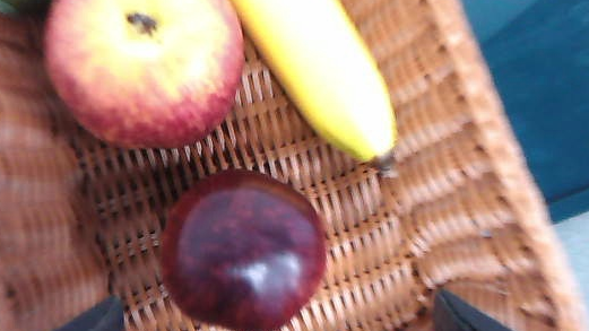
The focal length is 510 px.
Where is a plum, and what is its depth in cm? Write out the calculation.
Location: (244, 250)
Edges: (164, 230), (324, 272)
Size in the image = sqrt((324 - 164)**2 + (272 - 230)**2) = 165 px
Real size ~ 5.9 cm
Distance from the camera = focal length * real size / size in the image = 510 * 5.9 / 165 = 18.2 cm
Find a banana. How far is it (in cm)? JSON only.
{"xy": [289, 20], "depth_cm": 20.2}
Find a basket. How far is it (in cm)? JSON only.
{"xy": [476, 207], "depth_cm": 20.3}
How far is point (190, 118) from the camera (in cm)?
17.9
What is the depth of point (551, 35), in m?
0.273
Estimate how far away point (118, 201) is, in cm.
22.0
